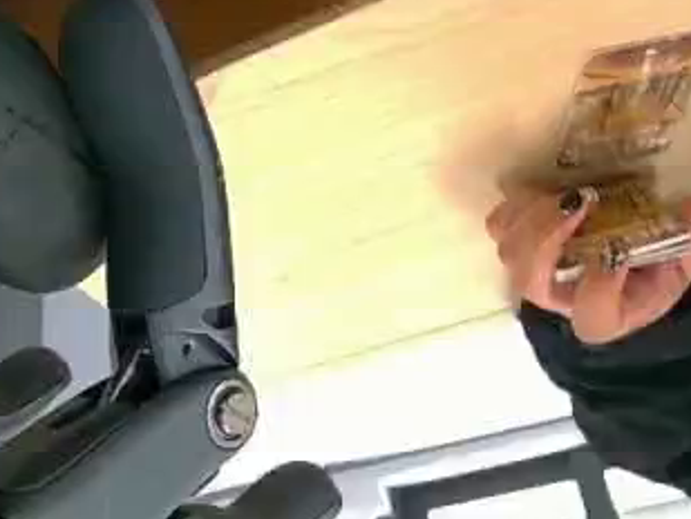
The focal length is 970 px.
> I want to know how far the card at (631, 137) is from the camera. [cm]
47.2
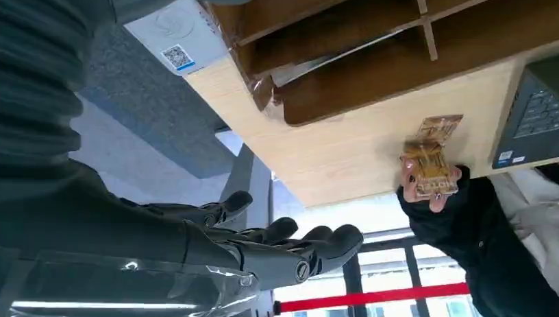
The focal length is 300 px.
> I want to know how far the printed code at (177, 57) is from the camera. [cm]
27.9
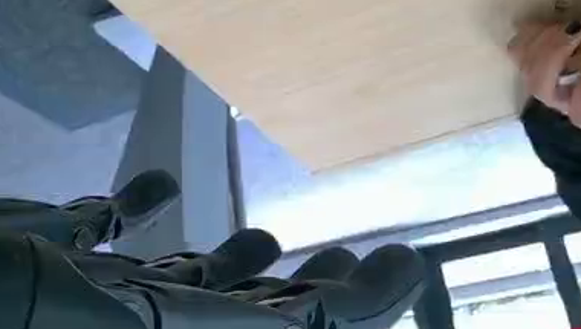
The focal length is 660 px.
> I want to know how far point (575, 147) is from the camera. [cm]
55.1
